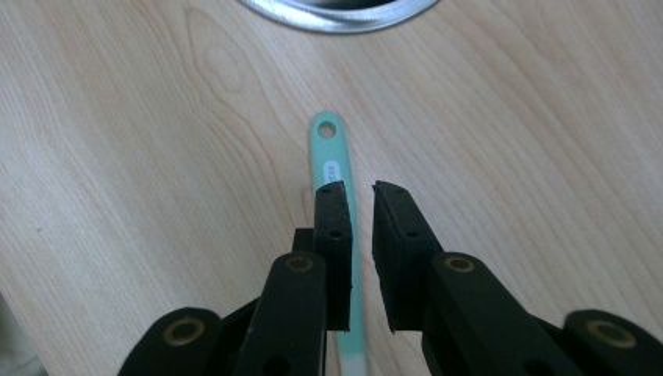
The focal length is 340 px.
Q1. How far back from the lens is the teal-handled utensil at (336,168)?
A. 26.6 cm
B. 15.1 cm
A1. B. 15.1 cm

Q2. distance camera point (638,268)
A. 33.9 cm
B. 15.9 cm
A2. B. 15.9 cm

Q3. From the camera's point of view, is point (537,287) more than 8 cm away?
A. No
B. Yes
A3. B. Yes

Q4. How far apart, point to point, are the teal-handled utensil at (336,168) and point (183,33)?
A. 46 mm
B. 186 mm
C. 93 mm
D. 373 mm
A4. C. 93 mm

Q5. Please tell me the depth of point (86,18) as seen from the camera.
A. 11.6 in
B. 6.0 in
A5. B. 6.0 in

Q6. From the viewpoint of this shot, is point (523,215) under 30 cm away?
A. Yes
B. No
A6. A. Yes

